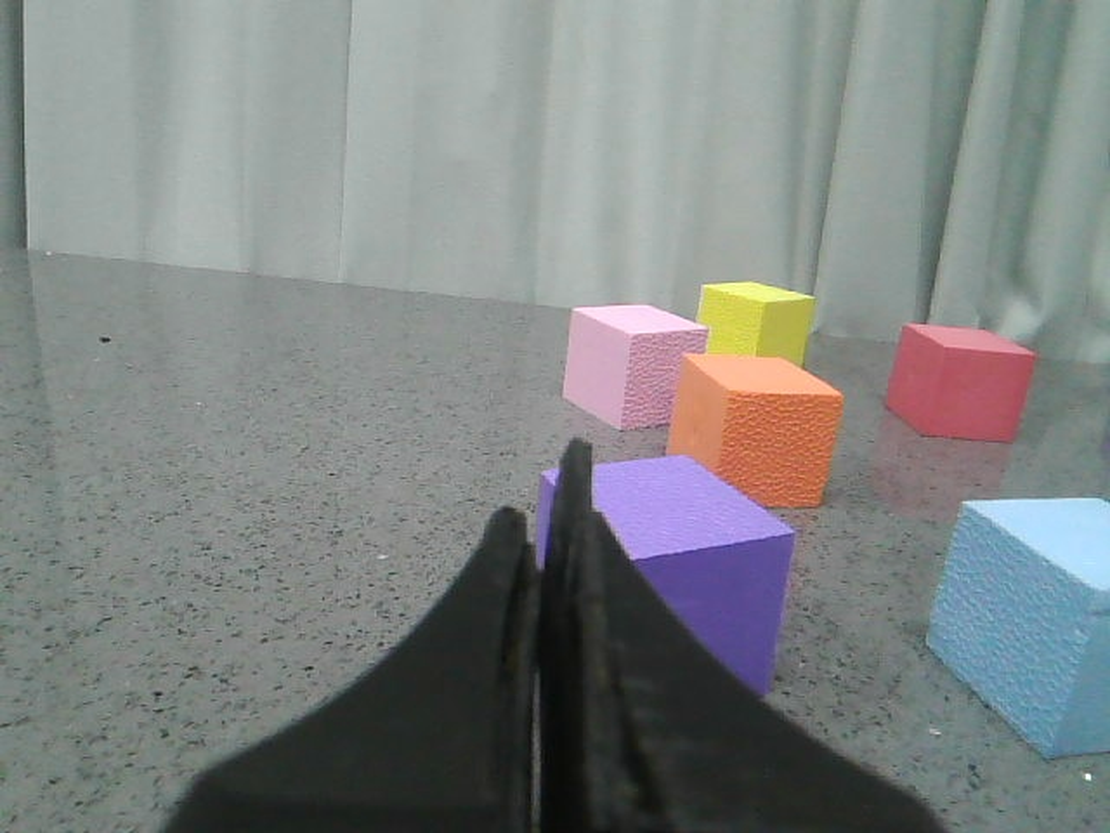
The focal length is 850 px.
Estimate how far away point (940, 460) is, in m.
0.508
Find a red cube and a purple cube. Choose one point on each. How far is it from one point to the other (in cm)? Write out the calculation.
Red cube: pixel (961, 380), depth ≈ 53.5 cm
Purple cube: pixel (711, 550), depth ≈ 24.5 cm
Difference in the image plane ≈ 21.4 cm
Depth difference = 53.5 − 24.5 = 29.0 cm
Distance = √(difference in the image plane² + depth difference²) = √(21.4² + 29.0²) = 36.0 cm
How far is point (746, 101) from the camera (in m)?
0.741
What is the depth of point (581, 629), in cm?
8.7
